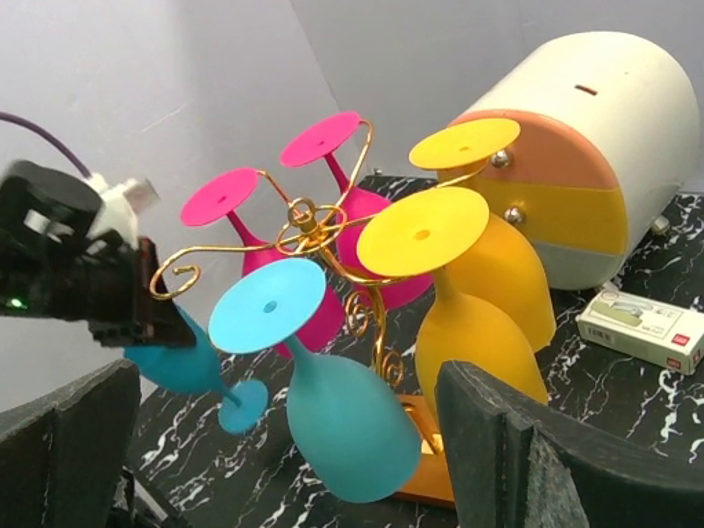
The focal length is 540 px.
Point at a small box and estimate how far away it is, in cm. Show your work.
Pixel: (668, 337)
Edges: (638, 357), (655, 300)
Size in the image = √((655 - 638)² + (357 - 300)²) = 59 px
True size ≈ 6.2 cm
Depth = focal length × true size / size in the image = 540 × 6.2 / 59 = 56.7 cm
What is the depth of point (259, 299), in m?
0.321
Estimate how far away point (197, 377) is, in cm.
58.3
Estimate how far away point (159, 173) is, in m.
0.867
